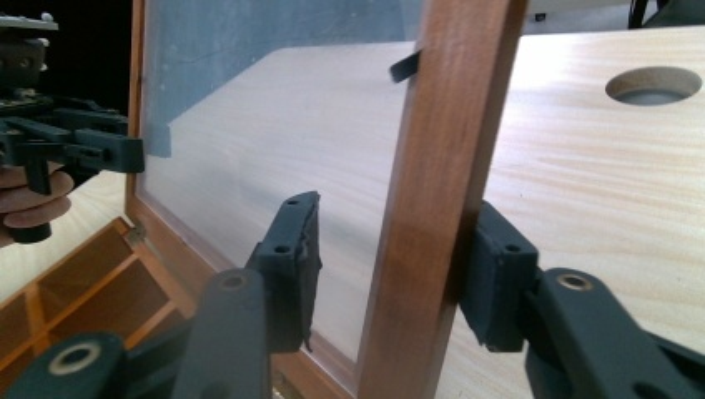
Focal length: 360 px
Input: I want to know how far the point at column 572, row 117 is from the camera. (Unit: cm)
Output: Its depth is about 24.9 centimeters.
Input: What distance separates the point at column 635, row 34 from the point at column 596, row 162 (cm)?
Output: Approximately 16.6 centimeters.
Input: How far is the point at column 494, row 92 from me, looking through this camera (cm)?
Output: 6.9 centimeters from the camera.
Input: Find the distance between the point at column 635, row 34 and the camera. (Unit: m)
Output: It's about 0.295 meters away.
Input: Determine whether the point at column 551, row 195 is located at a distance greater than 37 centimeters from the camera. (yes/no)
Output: no
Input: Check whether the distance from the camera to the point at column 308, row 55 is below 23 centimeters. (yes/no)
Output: yes
